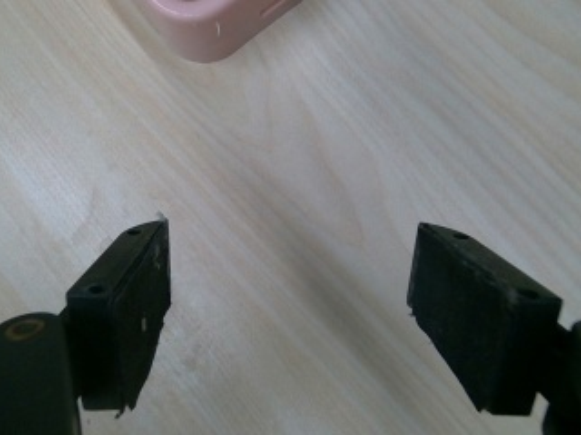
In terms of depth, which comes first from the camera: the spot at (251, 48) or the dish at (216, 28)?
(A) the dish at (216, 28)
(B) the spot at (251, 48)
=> (A)
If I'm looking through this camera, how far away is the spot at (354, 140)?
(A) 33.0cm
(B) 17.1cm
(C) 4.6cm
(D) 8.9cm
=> (B)
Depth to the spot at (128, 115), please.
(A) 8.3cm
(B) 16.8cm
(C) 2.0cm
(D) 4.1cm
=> (B)
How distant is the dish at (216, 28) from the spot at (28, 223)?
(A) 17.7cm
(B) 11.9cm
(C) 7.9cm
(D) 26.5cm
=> (B)
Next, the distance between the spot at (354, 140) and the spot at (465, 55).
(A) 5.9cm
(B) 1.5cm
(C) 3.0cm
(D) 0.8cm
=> (A)
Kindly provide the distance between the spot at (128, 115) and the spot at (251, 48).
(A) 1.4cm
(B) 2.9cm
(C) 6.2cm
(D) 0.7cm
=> (C)
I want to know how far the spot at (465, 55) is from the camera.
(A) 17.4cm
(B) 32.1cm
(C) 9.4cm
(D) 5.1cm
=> (A)
